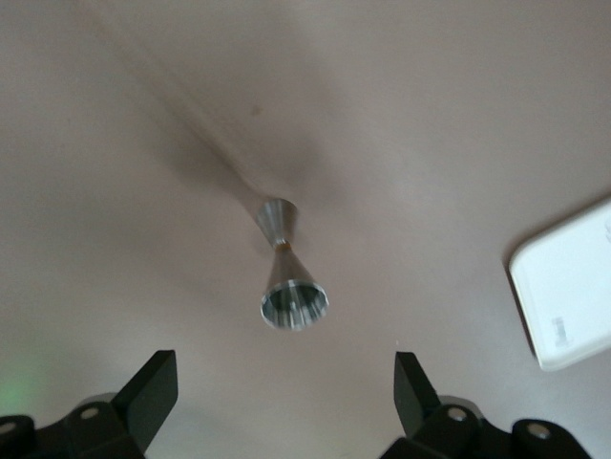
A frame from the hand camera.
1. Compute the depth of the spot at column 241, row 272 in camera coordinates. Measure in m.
0.384 m
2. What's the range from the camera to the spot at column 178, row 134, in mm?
292 mm
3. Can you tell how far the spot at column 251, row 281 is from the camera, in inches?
15.5 in
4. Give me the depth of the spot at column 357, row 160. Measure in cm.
33.2 cm
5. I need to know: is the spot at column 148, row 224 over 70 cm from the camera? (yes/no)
no
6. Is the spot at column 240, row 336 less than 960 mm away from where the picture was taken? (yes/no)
yes
